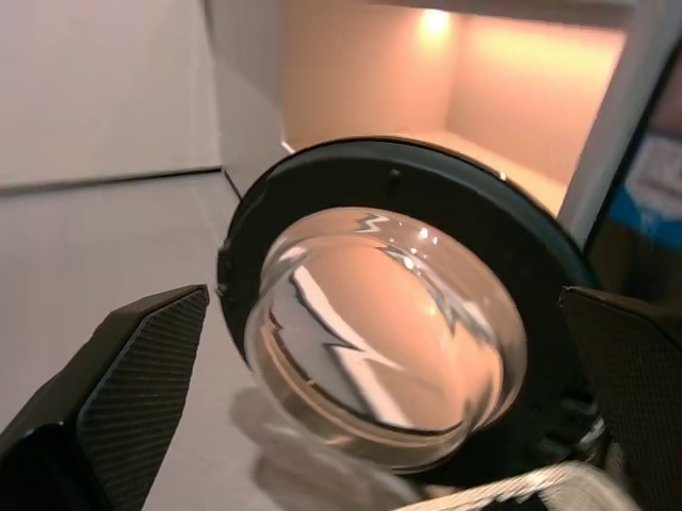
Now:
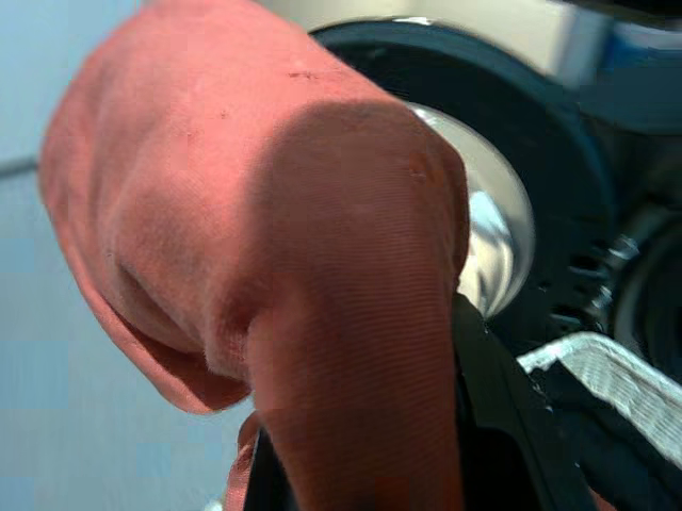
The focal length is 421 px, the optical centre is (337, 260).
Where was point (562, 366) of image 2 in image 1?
[542, 499]
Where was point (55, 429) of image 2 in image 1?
hidden
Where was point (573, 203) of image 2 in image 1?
[566, 339]
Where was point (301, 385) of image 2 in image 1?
out of view
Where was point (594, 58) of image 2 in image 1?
[600, 203]
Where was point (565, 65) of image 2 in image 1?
[572, 204]
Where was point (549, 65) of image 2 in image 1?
[557, 202]
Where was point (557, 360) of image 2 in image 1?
[538, 491]
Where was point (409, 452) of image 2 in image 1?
out of view
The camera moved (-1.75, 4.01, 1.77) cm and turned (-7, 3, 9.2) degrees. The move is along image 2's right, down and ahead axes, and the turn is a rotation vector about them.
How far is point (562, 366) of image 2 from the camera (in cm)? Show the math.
Match in image 1: (542, 499)
Lens distortion: small
Without the rotation = (542, 499) rotated by (7, -3, -9.2) degrees = (534, 400)
Disparity in y = 400 - 366 = 34 px
Pixels from centre = 400 - 260 = 140 px
Depth = (focal length × move down - pixels from centre × move ahead) / disparity = (421 × 4.01 - 140 × 1.77) / 34 = (1688.21 - 247.8) / 34 = 1440.41 / 34 = 42.4 cm
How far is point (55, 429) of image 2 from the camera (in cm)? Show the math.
Match in image 1: hidden, so can't triangulate
Estimated depth ≈ 72.8 cm
